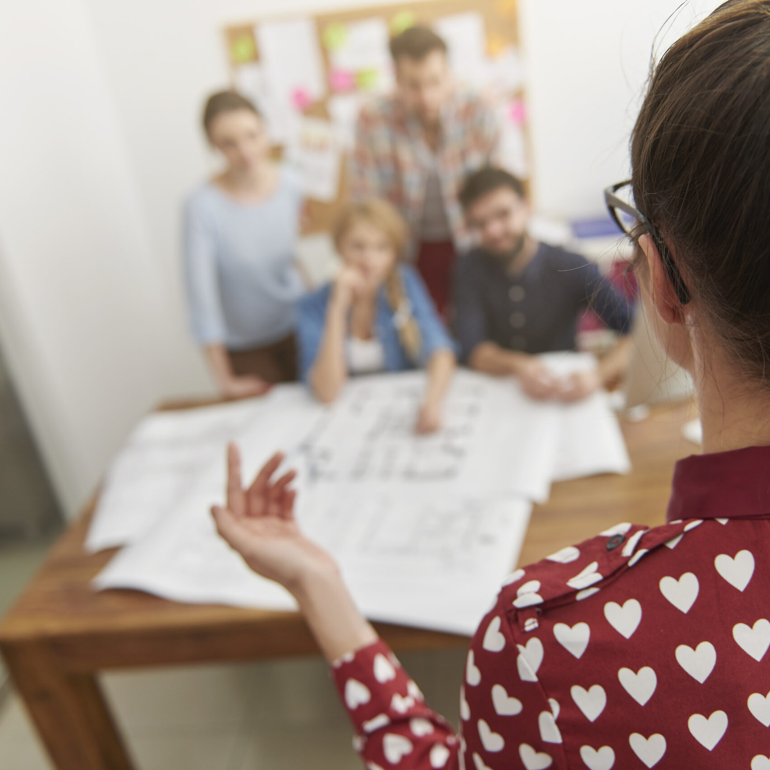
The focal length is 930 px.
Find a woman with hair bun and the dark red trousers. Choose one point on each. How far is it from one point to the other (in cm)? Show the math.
Woman with hair bun: pixel (243, 253), depth ≈ 247.9 cm
Dark red trousers: pixel (438, 272), depth ≈ 286.5 cm
Offset in the image plane ≈ 51.6 cm
Depth offset = 286.5 − 247.9 = 38.6 cm
Distance = √(offset in the image plane² + depth offset²) = √(51.6² + 38.6²) = 64.4 cm
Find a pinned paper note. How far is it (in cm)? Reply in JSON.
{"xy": [291, 62], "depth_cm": 323.8}
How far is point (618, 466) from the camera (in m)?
1.534
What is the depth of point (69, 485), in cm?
269.2
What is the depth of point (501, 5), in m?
3.121
